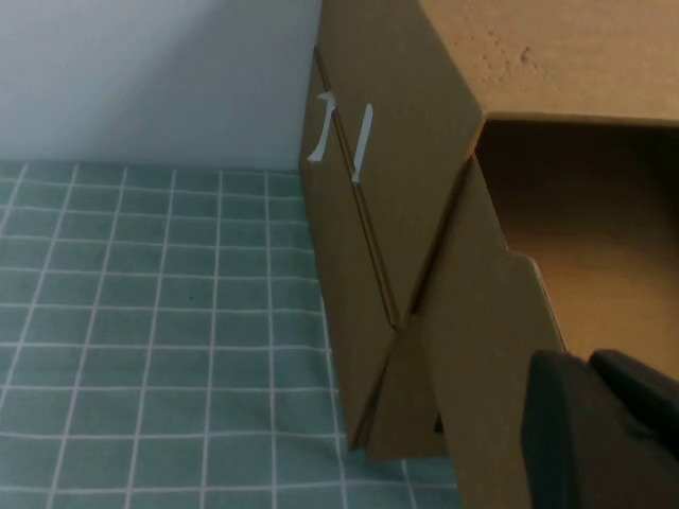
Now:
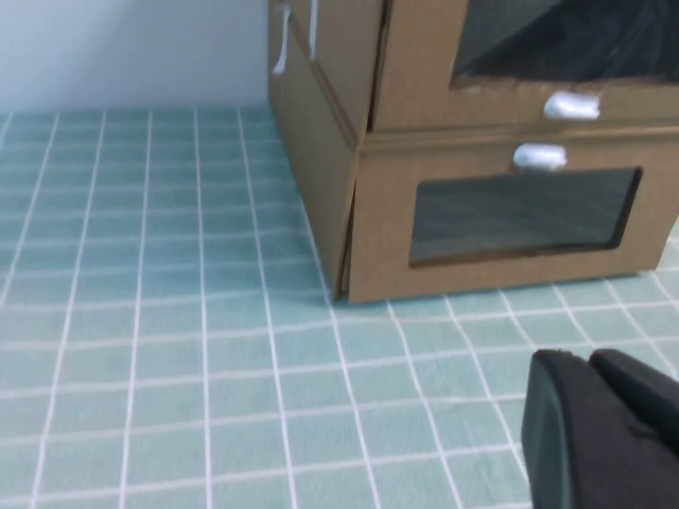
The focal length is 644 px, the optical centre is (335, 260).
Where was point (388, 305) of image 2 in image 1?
[406, 463]
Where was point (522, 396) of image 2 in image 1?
out of view
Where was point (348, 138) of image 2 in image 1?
[386, 310]
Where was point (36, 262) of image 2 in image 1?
[31, 367]
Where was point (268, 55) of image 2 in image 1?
[305, 127]
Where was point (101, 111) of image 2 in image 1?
[123, 166]
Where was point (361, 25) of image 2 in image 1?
[417, 208]
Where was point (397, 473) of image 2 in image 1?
out of view
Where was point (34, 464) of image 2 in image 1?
out of view
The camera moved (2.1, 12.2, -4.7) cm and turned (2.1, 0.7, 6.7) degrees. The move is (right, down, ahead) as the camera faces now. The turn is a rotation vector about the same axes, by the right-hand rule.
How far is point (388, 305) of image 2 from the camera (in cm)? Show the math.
Match in image 1: (406, 463)
Lens distortion: small
Corrected for the turn = (406, 463) rotated by (-2.1, -0.7, -6.7) degrees = (424, 480)
Parallax in y = 480 − 305 = 175 px
Pixels from centre = 480 − 260 = 220 px
Depth = (focal length × move down − pixels from centre × move ahead) ÷ parallax = (644 × 12.2 − 220 × (-4.7)) ÷ 175 = (7856.8 − (-1034)) ÷ 175 = 8890.8 ÷ 175 = 50.8 cm
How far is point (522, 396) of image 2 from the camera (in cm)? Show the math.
Match in image 1: out of view, so can't triangulate
Estimated depth ≈ 45.0 cm
